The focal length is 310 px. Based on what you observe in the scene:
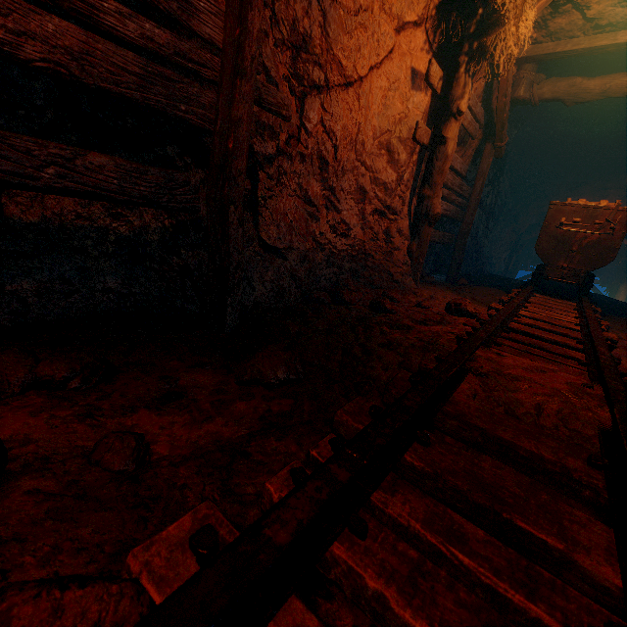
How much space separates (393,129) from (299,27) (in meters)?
1.98

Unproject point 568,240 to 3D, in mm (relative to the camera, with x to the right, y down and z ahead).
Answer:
(3914, -1120, 4809)

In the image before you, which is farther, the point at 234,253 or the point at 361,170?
the point at 361,170

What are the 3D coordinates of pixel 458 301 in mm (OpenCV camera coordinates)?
(1544, -131, 3350)

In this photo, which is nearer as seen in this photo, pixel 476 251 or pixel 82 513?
pixel 82 513

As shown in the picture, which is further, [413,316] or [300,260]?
[300,260]

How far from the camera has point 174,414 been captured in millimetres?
1449

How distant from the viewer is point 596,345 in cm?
241

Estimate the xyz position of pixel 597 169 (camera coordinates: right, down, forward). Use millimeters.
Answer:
(8906, -4507, 9844)

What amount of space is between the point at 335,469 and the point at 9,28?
2.18 m

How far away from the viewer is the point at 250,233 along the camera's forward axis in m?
2.91

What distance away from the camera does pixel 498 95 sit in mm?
5578

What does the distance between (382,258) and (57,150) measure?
4051mm

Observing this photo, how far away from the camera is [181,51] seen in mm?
1857

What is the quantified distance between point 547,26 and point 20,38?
23.6 ft

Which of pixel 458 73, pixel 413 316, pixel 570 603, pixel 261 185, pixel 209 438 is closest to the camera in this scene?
pixel 570 603

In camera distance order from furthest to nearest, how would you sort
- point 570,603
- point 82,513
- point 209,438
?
1. point 209,438
2. point 82,513
3. point 570,603

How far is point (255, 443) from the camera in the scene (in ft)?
4.46

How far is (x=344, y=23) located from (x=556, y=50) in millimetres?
4654

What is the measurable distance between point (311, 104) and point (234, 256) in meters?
1.90

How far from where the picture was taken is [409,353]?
2.11 meters

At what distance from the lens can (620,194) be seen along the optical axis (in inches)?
414

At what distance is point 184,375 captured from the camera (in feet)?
5.80
